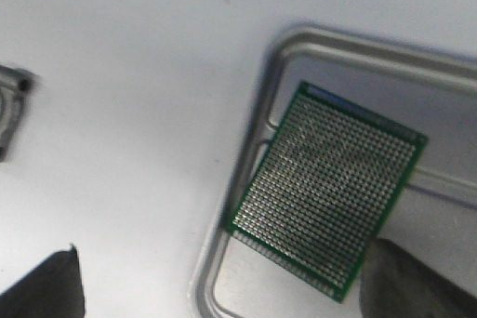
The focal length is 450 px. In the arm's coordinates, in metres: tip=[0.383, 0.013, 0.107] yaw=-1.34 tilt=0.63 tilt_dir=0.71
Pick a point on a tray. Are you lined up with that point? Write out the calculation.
Tray: at (452, 216)
Where the gripper would land if it went straight down: (284, 262)
Error right in the picture ≈ 0.068 m
Error up in the picture ≈ 0.017 m
Picture right, in the arm's axes = (cos(yaw), sin(yaw)) = (cos(-1.34), sin(-1.34)) = (0.229, -0.973)
Picture up, in the arm's axes = (-sin(yaw), cos(yaw)) = (0.973, 0.229)
Move = error right * picture right + error up * picture up = 0.068 * (0.229, -0.973) + 0.017 * (0.973, 0.229) = (0.032, -0.062) m
Goal = tip + move = (0.383, 0.013) + (0.032, -0.062) = (0.415, -0.049) m
Length of the move = sqrt(0.032^2 + (-0.062)^2) = 0.070 m
Lined up (within 0.02 m)? 0.070 >= 0.02, so no
